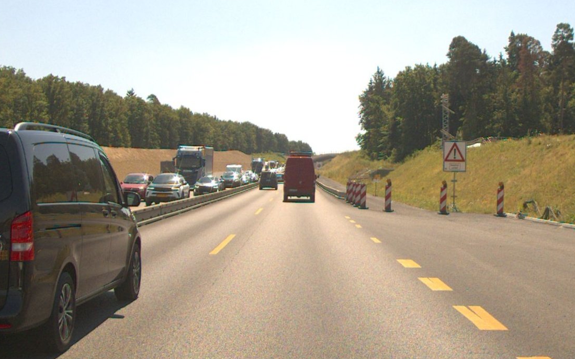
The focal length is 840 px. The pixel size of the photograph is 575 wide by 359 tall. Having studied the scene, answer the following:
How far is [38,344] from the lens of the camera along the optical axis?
21.2ft

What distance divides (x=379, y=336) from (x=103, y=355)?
8.59ft

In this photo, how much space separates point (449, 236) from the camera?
74.9 feet

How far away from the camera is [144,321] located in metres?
9.06

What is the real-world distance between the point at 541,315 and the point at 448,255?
7.39 metres

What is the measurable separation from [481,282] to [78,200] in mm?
6876

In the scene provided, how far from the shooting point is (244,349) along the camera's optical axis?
25.1 ft

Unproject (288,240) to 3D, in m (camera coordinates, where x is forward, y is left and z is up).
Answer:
(20.57, -0.03, -1.42)

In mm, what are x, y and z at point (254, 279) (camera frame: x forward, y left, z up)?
(12761, 491, -1440)

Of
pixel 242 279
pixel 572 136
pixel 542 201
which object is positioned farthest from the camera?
pixel 572 136

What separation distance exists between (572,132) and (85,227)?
42.1 m

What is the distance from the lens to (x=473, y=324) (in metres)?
9.00

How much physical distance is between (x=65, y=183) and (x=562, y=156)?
131 ft

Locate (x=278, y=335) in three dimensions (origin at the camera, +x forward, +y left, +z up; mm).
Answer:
(8412, 94, -1476)

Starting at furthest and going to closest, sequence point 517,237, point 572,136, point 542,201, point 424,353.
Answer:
point 572,136
point 542,201
point 517,237
point 424,353

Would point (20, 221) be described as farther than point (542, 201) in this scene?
No

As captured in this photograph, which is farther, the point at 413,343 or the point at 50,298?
the point at 413,343

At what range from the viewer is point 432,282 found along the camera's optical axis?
41.4 feet

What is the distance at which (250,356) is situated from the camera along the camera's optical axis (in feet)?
24.0

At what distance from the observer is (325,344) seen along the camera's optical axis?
780 centimetres

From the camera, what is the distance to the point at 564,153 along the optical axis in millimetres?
43869

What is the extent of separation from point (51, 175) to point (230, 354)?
2.11m

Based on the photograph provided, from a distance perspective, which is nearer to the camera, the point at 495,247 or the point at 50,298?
the point at 50,298
